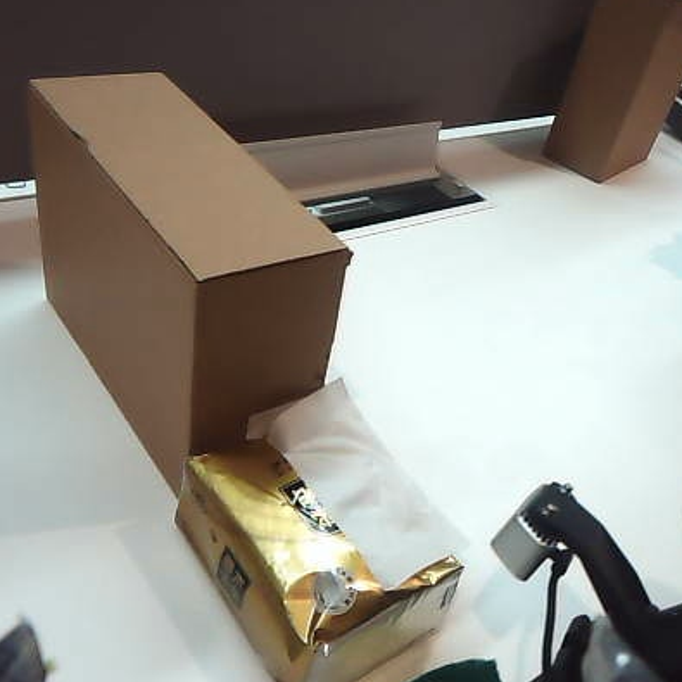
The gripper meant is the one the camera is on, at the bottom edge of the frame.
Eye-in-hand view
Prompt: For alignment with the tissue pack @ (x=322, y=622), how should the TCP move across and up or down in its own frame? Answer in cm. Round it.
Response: 2 cm to the left, then 22 cm down

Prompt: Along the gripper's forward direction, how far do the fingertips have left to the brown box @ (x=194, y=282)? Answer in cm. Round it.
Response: 28 cm

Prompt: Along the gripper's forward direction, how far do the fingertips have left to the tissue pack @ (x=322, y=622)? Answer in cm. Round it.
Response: 20 cm

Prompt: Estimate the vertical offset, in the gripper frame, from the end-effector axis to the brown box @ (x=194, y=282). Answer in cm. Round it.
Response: 8 cm down

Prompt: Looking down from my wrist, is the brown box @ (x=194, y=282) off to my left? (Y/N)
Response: Y

